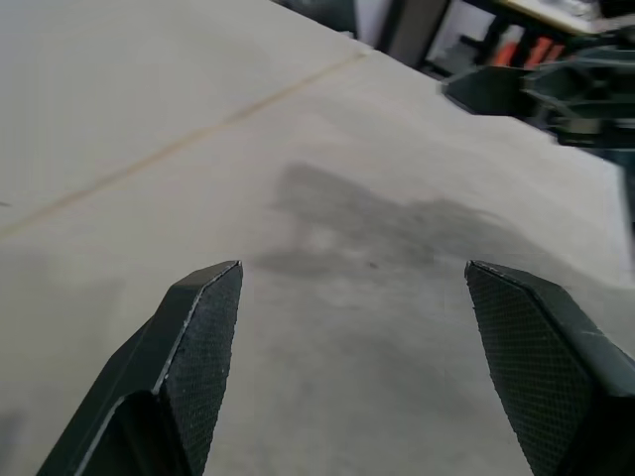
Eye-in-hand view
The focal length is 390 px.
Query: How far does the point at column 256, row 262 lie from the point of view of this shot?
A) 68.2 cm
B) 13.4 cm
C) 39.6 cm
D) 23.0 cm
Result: D
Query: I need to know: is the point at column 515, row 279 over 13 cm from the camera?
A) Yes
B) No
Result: B
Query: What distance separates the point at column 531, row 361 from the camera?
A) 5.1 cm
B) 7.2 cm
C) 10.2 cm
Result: B
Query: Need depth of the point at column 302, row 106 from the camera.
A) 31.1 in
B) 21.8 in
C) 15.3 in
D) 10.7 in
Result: C
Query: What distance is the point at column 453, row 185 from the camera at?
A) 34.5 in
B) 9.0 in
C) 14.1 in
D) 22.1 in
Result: C
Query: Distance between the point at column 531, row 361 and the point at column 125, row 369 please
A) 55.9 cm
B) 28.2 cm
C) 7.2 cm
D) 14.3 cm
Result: C
